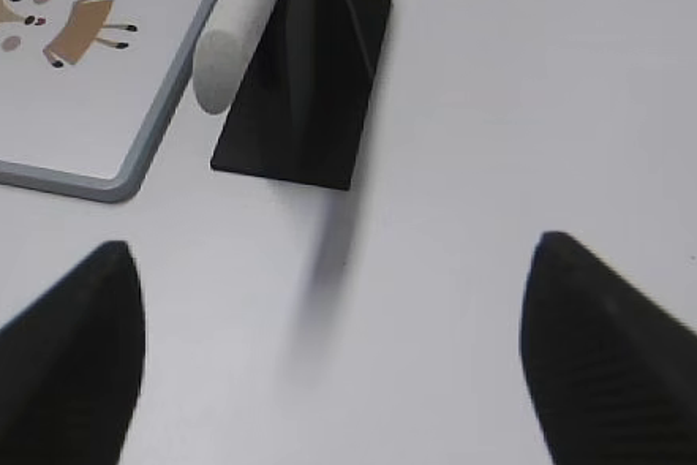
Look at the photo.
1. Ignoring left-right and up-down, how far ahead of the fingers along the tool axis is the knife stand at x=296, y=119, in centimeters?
26.9 centimeters
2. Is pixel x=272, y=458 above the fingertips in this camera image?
No
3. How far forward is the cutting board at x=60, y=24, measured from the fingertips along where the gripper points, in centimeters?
38.7 centimeters
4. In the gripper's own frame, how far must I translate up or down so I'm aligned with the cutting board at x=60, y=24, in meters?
Down by 0.067 meters
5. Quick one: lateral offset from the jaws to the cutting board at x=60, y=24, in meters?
Left by 0.169 meters
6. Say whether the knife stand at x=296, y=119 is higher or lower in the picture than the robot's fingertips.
Higher
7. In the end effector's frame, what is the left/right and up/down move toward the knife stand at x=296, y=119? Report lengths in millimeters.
Left by 17 millimeters / down by 84 millimeters
